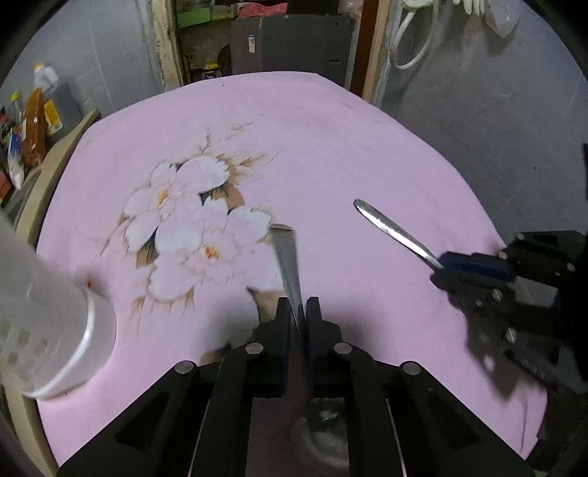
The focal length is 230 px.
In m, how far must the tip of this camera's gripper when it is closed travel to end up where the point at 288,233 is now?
0.047

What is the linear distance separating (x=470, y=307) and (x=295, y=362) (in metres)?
0.116

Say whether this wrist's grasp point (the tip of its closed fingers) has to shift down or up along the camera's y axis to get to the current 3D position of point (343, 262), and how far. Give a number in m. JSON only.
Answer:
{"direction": "up", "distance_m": 0.026}

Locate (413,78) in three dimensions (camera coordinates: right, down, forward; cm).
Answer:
(44.6, -64.1, 58.3)

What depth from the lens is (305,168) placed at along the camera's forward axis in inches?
7.07

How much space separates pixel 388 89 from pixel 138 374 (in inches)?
39.90

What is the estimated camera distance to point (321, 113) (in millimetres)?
231

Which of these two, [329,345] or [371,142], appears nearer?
[329,345]

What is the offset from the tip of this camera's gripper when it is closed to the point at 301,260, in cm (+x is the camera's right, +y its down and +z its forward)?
(0.4, -2.7, 0.6)

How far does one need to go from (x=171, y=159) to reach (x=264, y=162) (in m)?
0.092

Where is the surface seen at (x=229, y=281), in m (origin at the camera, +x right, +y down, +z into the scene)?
(-0.037, 0.020, 0.125)

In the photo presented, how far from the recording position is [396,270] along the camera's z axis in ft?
0.442

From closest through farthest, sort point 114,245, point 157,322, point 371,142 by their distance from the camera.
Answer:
point 157,322 → point 114,245 → point 371,142

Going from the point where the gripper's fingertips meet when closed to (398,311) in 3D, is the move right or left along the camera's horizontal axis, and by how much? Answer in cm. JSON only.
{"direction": "right", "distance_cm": 6.2}

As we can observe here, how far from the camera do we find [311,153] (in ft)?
0.623

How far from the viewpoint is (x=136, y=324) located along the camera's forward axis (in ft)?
0.352

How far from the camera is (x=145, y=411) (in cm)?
4.3

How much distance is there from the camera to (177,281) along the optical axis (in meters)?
0.121

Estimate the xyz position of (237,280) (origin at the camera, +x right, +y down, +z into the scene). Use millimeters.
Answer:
(-33, 19, 125)

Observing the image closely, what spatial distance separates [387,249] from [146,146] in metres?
0.261

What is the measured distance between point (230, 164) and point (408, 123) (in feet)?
2.858

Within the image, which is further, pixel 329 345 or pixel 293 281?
pixel 293 281

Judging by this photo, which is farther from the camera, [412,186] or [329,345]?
[412,186]

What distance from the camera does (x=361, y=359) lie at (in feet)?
0.235

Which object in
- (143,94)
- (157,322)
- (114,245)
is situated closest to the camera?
(157,322)

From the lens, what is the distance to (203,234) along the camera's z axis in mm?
140

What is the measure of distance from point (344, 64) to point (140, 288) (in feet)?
4.199
